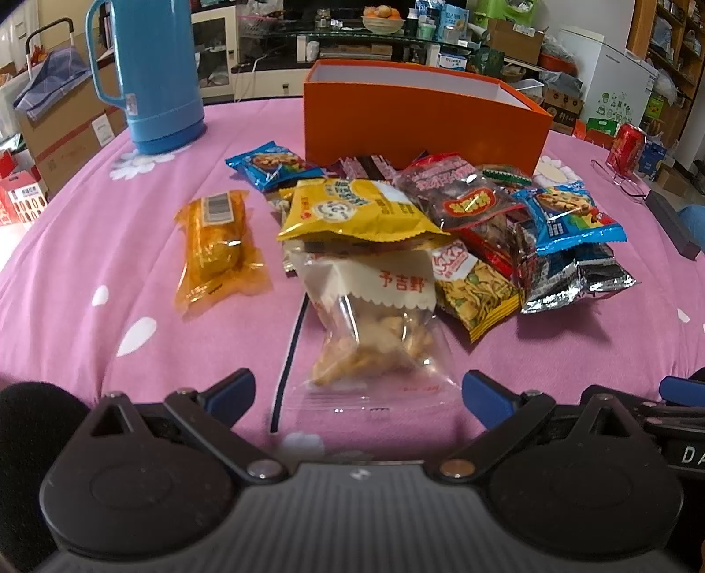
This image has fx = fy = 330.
Question: Find how much deeper point column 448, row 248 is than point column 388, row 335 in this image.
Answer: 0.05 metres farther.

Question: So how far away from us is point column 443, row 46 in this picture?
Answer: Depth: 1.27 metres.

Question: Distance of point column 358, row 290 from the lens?
Answer: Point column 358, row 290 sits about 0.15 metres away.

Question: Ranking point column 439, row 295 and point column 415, row 117 by distance from the camera, which comes out farther?
Answer: Point column 415, row 117 is further away.

Question: Can you tell if point column 458, row 68 is more than 0.6 metres away from the camera?
Answer: yep

Question: distance from point column 448, row 248 to point column 443, row 46?
Answer: 1.64 metres or so.

Question: Calculate the distance from point column 388, row 335 to point column 415, row 117.
Answer: Roughly 0.24 metres.

